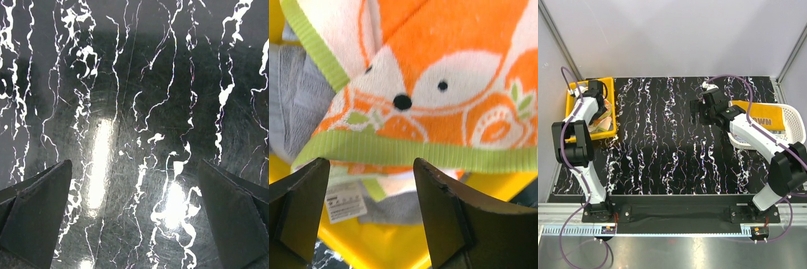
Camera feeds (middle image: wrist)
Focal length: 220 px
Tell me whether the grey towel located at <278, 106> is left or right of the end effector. left
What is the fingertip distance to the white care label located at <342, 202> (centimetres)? 5 centimetres
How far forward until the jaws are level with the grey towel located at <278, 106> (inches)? 2 inches
